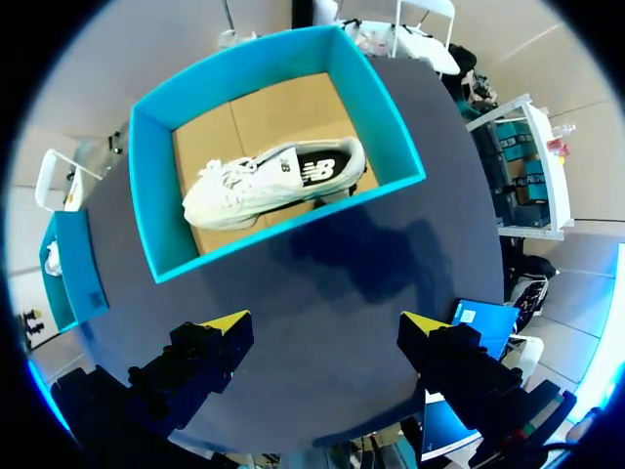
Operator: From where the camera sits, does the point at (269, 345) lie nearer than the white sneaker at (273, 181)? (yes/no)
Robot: No.
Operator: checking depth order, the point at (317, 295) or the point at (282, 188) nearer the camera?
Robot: point at (282, 188)
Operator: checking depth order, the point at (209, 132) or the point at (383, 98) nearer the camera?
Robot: point at (383, 98)
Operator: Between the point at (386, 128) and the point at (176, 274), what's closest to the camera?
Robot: point at (176, 274)
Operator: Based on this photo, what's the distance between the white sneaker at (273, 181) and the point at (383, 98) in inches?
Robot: 7
